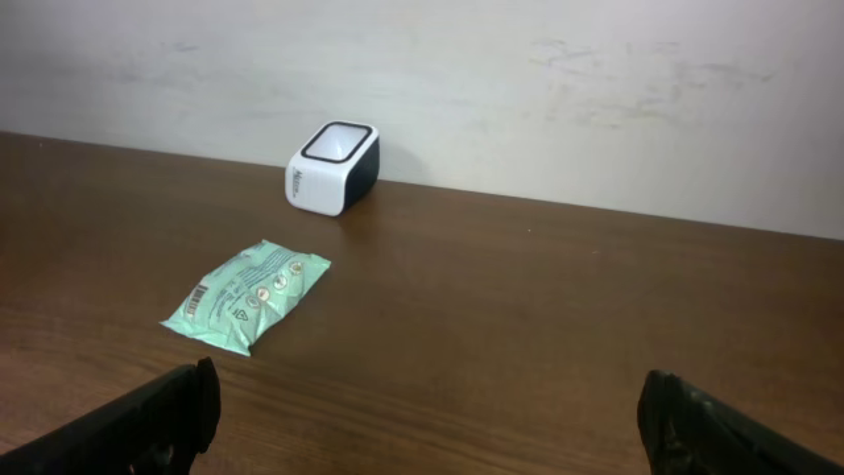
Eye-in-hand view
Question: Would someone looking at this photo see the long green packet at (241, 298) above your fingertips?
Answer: Yes.

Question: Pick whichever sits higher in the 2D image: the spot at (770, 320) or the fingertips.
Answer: In the 2D image, the spot at (770, 320) appears higher than the fingertips.

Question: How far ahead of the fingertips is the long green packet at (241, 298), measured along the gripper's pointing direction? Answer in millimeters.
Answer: About 211 millimeters along the axis.

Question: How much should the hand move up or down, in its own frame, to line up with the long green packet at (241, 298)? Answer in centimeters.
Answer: You'd move 11.3 centimeters down.

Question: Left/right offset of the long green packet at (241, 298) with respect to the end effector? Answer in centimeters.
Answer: 13.9 centimeters to the left, approximately.

